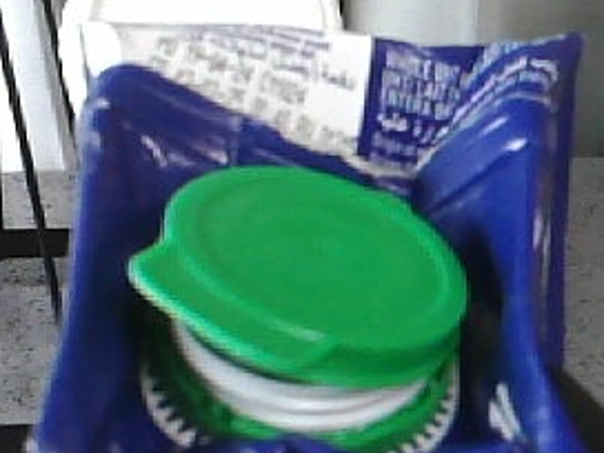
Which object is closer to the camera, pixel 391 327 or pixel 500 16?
pixel 391 327

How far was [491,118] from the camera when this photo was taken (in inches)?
4.94

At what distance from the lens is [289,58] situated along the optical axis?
13.4 centimetres

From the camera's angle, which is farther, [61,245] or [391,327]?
[61,245]

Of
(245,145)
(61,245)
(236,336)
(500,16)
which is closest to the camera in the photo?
(236,336)

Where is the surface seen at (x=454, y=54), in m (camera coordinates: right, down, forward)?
(0.020, -0.022, 0.139)

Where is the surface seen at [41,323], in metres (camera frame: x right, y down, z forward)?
(-0.099, 0.036, 0.422)

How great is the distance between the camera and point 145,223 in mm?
112

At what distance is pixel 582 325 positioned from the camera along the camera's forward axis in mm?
430

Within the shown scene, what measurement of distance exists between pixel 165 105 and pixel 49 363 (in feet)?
0.95

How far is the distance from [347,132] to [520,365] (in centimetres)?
4.1

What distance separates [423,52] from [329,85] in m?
0.01

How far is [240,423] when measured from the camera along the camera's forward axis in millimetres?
100

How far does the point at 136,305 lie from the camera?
10.5 centimetres

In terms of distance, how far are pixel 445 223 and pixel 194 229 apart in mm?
31

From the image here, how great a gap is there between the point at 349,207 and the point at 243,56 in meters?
0.03

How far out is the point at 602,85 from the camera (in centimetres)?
54.0

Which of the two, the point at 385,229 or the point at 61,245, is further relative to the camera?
the point at 61,245

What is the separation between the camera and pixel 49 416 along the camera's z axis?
0.300ft

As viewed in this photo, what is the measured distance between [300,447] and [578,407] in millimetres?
25

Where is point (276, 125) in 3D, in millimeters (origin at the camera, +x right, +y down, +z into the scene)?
(-3, -12, 128)

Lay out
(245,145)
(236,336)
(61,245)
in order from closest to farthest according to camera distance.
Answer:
(236,336), (245,145), (61,245)

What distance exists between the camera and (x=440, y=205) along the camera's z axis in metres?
0.12
